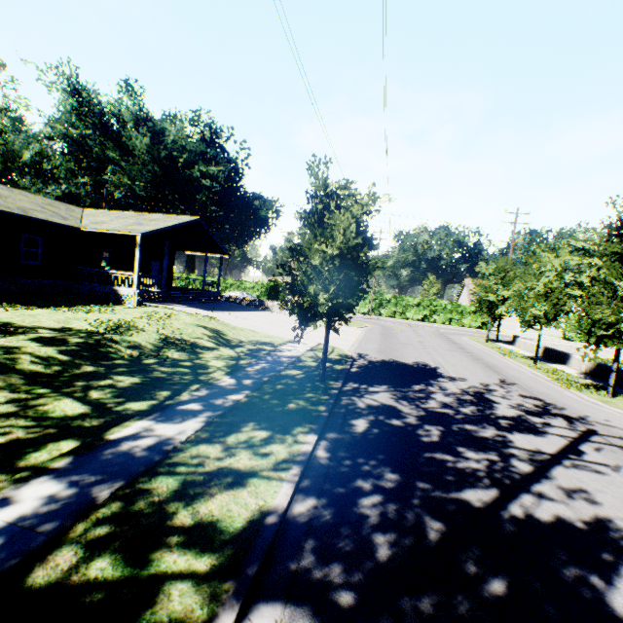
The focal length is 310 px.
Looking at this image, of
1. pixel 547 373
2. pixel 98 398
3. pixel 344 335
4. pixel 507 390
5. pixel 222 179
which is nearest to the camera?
pixel 98 398

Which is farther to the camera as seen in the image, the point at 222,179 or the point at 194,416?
the point at 222,179

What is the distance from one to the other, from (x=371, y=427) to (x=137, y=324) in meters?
10.3

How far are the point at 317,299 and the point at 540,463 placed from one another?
6.22m

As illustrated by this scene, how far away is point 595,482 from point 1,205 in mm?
24533

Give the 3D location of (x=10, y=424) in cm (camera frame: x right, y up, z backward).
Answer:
(-517, -195, -534)

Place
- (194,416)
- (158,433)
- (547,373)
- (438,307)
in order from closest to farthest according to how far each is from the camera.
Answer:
(158,433), (194,416), (547,373), (438,307)

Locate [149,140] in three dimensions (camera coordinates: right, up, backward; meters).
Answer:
(-29.74, 31.35, -57.16)

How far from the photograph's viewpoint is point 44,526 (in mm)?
3363

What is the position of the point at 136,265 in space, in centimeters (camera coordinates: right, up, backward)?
(-1071, 283, -1909)

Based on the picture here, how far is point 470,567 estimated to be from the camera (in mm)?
3584

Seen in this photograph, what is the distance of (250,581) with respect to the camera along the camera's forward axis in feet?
9.86

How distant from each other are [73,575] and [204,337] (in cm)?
1110

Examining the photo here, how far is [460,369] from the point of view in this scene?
14555 mm

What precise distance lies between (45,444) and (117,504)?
2.26 metres

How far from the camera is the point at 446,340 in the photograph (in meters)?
25.7

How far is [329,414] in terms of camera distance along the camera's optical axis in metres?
7.52

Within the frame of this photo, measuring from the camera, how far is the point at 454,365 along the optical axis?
15297 millimetres

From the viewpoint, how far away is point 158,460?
15.6 feet

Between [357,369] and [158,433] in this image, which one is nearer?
[158,433]

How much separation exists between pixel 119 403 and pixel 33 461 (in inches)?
88.3

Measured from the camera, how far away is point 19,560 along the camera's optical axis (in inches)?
116

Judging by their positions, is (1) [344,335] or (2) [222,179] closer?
(1) [344,335]
